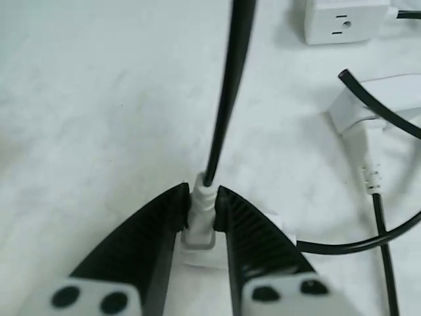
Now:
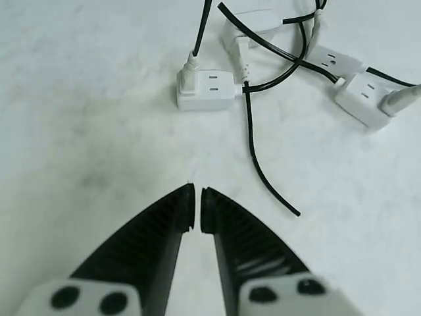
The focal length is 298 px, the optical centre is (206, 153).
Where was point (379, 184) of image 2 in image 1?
out of view
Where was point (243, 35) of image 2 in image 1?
[375, 116]
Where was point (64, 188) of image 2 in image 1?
out of view
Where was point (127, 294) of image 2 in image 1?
on the gripper
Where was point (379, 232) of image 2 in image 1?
out of view
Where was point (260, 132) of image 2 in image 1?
[406, 292]
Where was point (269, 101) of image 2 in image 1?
[418, 228]
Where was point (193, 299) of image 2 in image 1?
out of view
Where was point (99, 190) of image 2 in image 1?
out of view
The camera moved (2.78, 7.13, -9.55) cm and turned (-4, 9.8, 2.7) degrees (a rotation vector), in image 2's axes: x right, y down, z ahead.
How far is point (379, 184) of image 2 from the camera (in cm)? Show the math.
In image 1: out of view, so can't triangulate
Depth by eye ~ 24.6 cm
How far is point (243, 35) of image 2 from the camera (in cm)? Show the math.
In image 1: (375, 116)
Lens distortion: small
With the camera's turn undone = (375, 116) rotated by (4, -9.8, -2.7) degrees = (312, 92)
Disparity in x = 312 - 243 = 69 px
Pixels from centre = 312 - 206 = 106 px
Depth = (focal length * move right - pixels from centre * move ahead) / disparity = (298 * 2.78 - 106 * (-9.55)) / 69 = (828.44 - (-1012.3)) / 69 = 1840.74 / 69 = 26.7 cm
